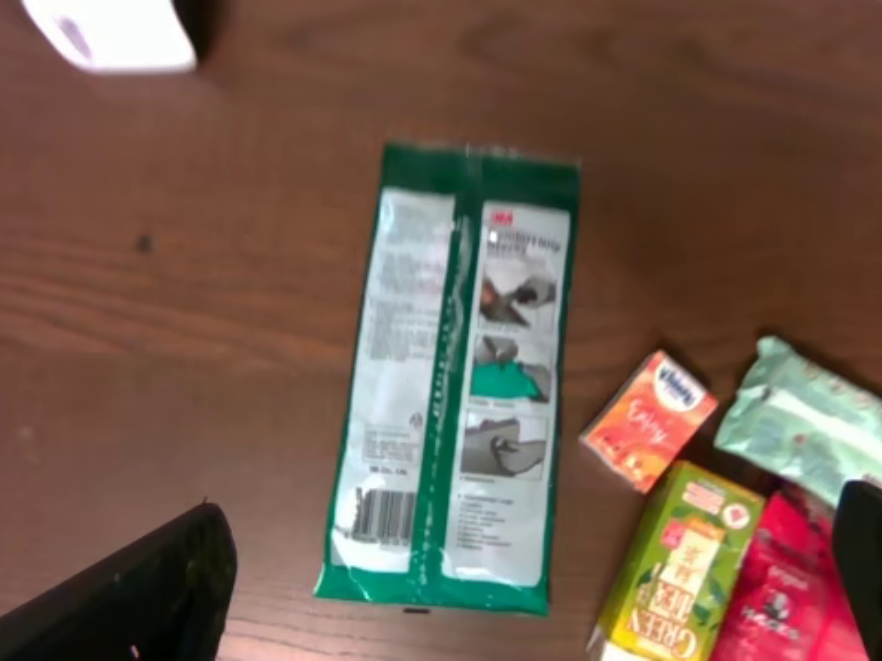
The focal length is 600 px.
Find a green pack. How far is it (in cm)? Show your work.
Pixel: (667, 599)
Opposite edges: (627, 555), (727, 596)
Size in pixels = sqrt((727 - 627)^2 + (596 - 555)^2) = 108 px
Real size ≈ 6.2 cm
Distance from the camera = focal length * real size / size in pixels = 600 * 6.2 / 108 = 34.4 cm
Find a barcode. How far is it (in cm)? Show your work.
Pixel: (383, 526)
Opposite edges: (357, 514), (412, 520)
Size in pixels = sqrt((412 - 357)^2 + (520 - 514)^2) = 55 px
Real size ≈ 3.3 cm
Distance from the camera = focal length * real size / size in pixels = 600 * 3.3 / 55 = 36.0 cm
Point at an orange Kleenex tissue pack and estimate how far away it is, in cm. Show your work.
Pixel: (660, 406)
Opposite edges: (611, 468), (688, 374)
Size in pixels = sqrt((688 - 611)^2 + (468 - 374)^2) = 122 px
Real size ≈ 7.7 cm
Distance from the camera = focal length * real size / size in pixels = 600 * 7.7 / 122 = 37.9 cm
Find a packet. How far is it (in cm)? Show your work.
Pixel: (440, 513)
Opposite edges: (431, 604), (464, 152)
Size in pixels = sqrt((464 - 431)^2 + (604 - 152)^2) = 453 px
Real size ≈ 29.8 cm
Distance from the camera = focal length * real size / size in pixels = 600 * 29.8 / 453 = 39.5 cm
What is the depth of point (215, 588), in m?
0.091
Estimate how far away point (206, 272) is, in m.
0.399
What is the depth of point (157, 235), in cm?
40.2
